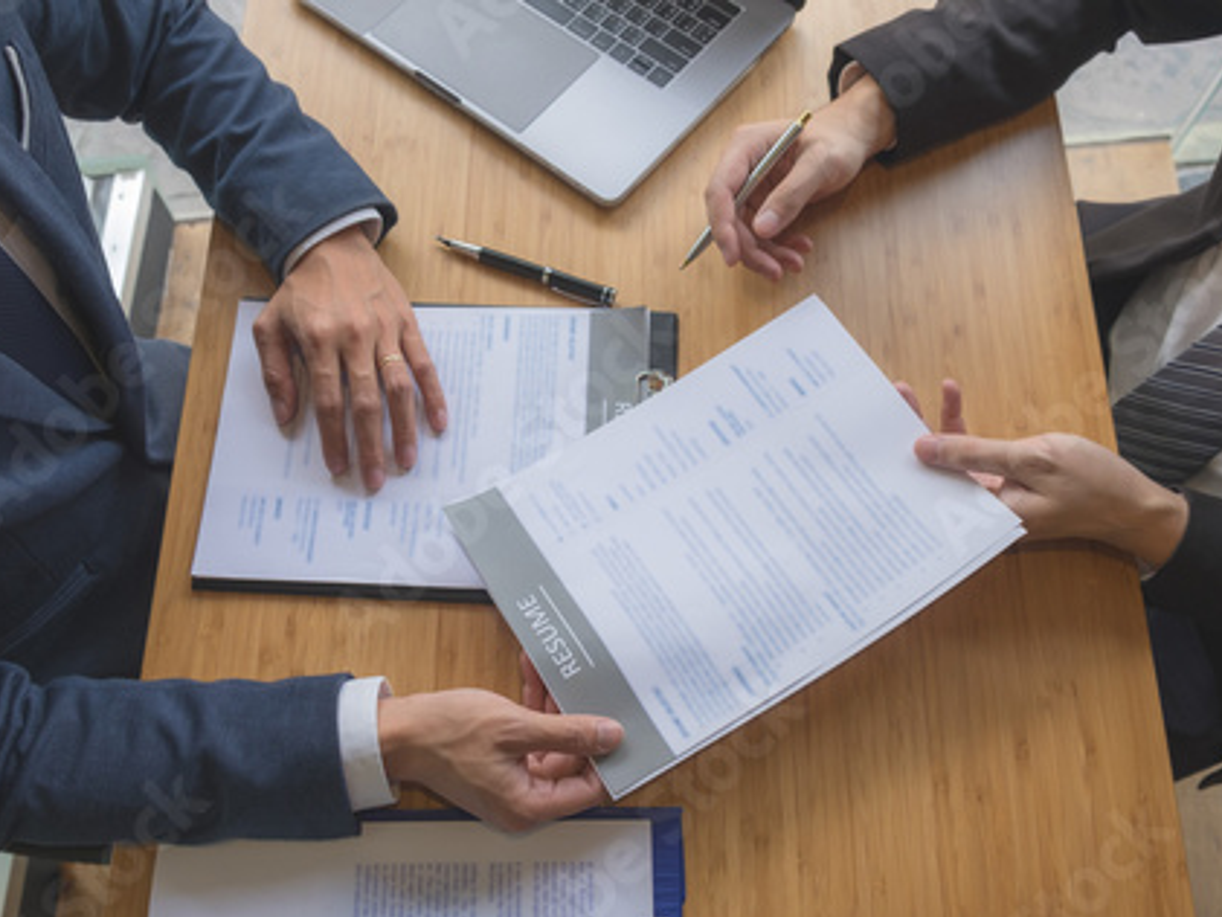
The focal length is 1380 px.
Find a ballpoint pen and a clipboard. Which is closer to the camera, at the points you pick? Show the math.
Ballpoint pen: at (535, 274), depth ≈ 94.8 cm
Clipboard: at (431, 895), depth ≈ 80.7 cm
Depths: 80.7 < 94.8
Closer to the camera: clipboard
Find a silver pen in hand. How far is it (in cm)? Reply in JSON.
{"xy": [756, 178], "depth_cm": 93.6}
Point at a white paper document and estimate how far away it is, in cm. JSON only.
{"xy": [727, 544], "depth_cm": 84.1}
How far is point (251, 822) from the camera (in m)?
0.806
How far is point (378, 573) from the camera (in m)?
0.866
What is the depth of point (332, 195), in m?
0.944
